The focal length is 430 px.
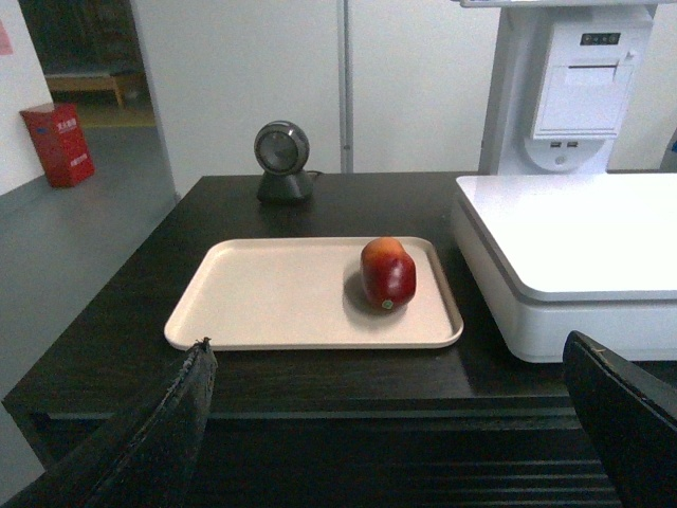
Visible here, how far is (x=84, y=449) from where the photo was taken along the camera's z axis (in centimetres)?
6.8

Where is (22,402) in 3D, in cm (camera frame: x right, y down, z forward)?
(-28.8, 12.5, 37.3)

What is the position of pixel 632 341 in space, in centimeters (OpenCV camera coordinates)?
(24.2, 6.8, 36.0)

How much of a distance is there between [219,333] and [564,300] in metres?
0.325

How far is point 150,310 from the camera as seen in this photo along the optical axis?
1.579 ft

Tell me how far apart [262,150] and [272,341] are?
40.2 centimetres

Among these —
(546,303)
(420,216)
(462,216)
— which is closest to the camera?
(546,303)

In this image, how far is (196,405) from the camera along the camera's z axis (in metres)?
0.089

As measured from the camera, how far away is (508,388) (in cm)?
37.0

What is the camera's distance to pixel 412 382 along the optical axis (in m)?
0.381

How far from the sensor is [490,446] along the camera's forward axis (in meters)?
0.375

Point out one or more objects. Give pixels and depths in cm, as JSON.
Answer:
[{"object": "mango", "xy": [389, 272], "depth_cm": 44.1}]

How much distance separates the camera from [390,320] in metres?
0.452

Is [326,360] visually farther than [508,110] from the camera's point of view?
No

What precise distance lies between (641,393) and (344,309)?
1.311 ft

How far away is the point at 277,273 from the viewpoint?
540 millimetres

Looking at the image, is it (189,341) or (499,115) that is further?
(499,115)

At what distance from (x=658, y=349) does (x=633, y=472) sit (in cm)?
35.8
